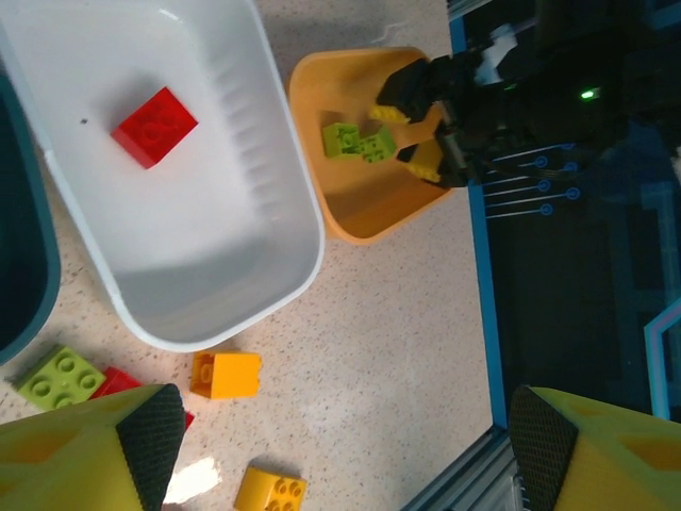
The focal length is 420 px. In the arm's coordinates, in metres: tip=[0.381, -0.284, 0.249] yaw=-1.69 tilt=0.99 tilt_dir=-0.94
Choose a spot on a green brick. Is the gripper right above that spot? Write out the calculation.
Green brick: pixel (62, 380)
Spot straight below the gripper: (72, 347)
Offset right in the picture: about -0.004 m
Offset up in the picture: about -0.018 m
Picture right, in the arm's axes = (cos(yaw), sin(yaw)) = (cos(-1.69), sin(-1.69)) = (-0.119, -0.993)
Picture up, in the arm's axes = (-sin(yaw), cos(yaw)) = (0.993, -0.119)
Move = offset right * picture right + offset up * picture up = -0.004 * (-0.119, -0.993) + (-0.018) * (0.993, -0.119) = (-0.017, 0.006) m
New position = tip + move = (0.381, -0.284) + (-0.017, 0.006) = (0.364, -0.278) m
Distance to move = sqrt((-0.017)^2 + 0.006^2) = 0.018 m
Lined up (within 0.02 m)? 0.018 < 0.02, so yes
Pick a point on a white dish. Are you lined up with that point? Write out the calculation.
White dish: pixel (204, 240)
Spot straight below the gripper: (72, 347)
Offset right in the picture: about 0.087 m
Offset up in the picture: about 0.077 m
Picture right, in the arm's axes = (cos(yaw), sin(yaw)) = (cos(-1.69), sin(-1.69)) = (-0.119, -0.993)
Picture up, in the arm's axes = (-sin(yaw), cos(yaw)) = (0.993, -0.119)
Move = offset right * picture right + offset up * picture up = 0.087 * (-0.119, -0.993) + 0.077 * (0.993, -0.119) = (0.066, -0.096) m
New position = tip + move = (0.381, -0.284) + (0.066, -0.096) = (0.447, -0.380) m
Distance to move = sqrt(0.066^2 + (-0.096)^2) = 0.116 m
Lined up (within 0.02 m)? 0.116 >= 0.02, so no
